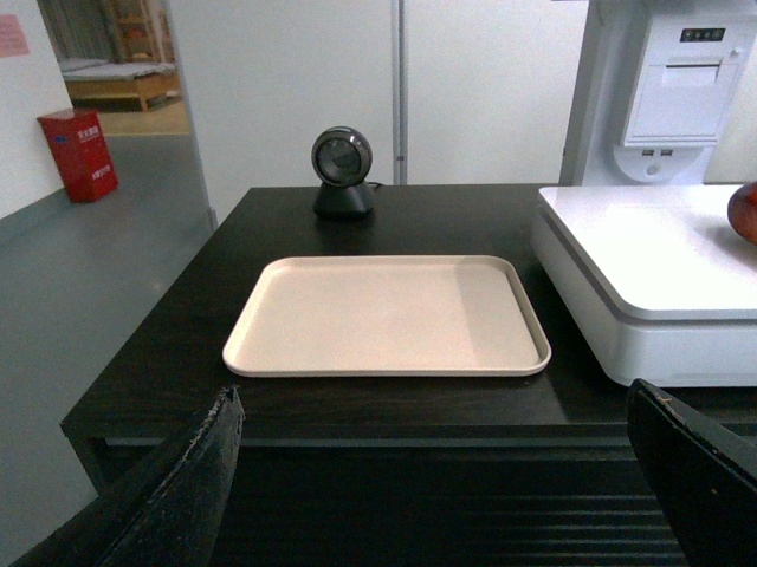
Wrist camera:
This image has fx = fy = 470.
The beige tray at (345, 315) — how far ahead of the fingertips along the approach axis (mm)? about 350 mm
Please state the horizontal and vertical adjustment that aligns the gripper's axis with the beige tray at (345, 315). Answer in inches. left 2.1 in, down 8.2 in
